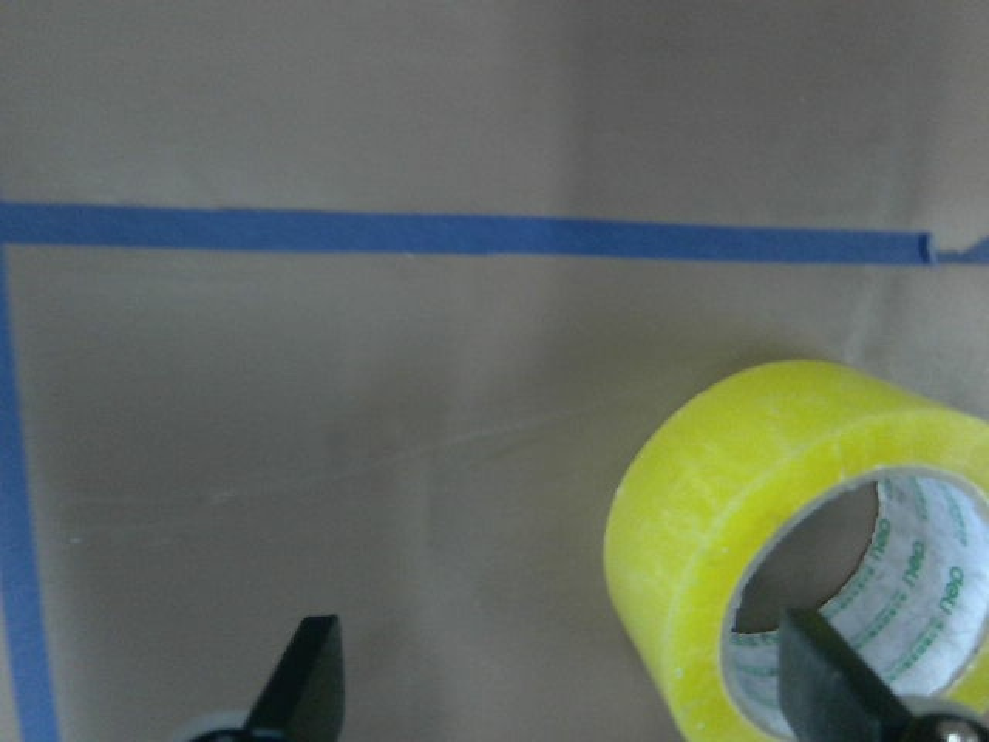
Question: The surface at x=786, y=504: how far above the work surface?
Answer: 5.0cm

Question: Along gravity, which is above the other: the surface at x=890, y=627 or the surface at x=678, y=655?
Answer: the surface at x=678, y=655

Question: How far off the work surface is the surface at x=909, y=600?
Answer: 2.4cm

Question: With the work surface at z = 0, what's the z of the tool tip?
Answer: 5.5cm

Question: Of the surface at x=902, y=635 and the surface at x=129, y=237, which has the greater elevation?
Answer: the surface at x=902, y=635

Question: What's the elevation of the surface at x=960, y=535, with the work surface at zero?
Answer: 3.3cm

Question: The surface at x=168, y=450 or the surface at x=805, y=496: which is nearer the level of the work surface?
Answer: the surface at x=168, y=450

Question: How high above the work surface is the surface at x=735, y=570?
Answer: 4.9cm

